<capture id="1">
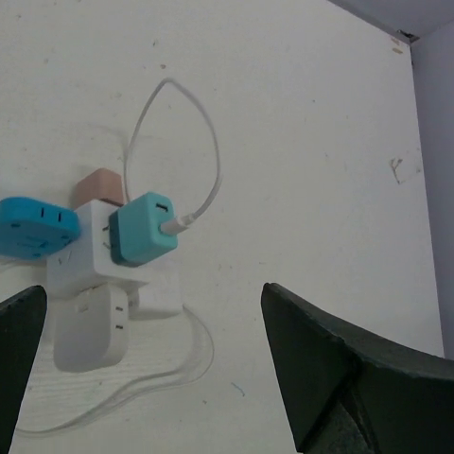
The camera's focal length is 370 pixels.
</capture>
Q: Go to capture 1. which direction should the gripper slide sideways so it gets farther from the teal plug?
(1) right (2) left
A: (1) right
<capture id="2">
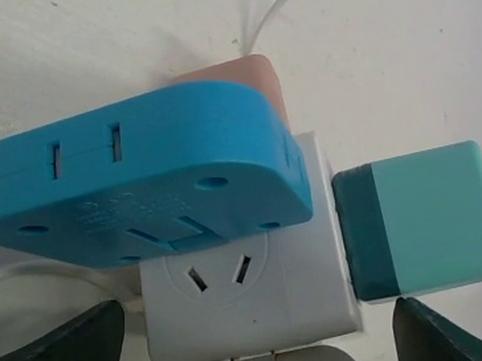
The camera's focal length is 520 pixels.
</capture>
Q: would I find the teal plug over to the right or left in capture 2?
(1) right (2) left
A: (1) right
